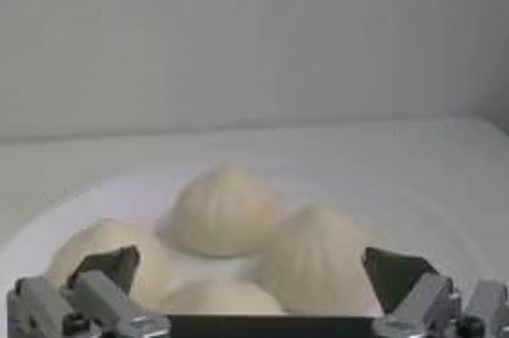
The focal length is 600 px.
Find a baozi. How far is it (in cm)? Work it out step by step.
Pixel: (222, 209)
Endpoints: (198, 255), (252, 176)
Span in the image = sqrt((252 - 198)**2 + (255 - 176)**2) = 96 px
Actual span ~ 6.9 cm
Depth = focal length * actual span / span in the image = 600 * 6.9 / 96 = 43.1 cm
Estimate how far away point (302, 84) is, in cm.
59.5
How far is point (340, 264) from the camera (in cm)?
35.1
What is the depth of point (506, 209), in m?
0.53
